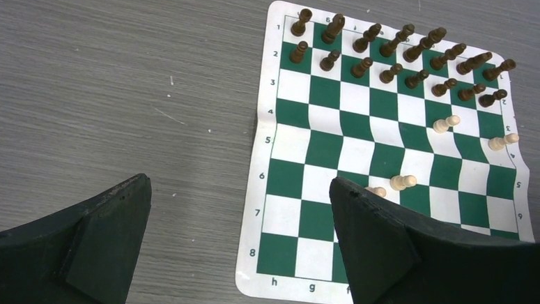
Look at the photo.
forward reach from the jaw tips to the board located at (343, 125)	15.0 centimetres
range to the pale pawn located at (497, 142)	35.8 centimetres
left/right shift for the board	11.2 centimetres to the right
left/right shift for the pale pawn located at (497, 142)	30.7 centimetres to the right
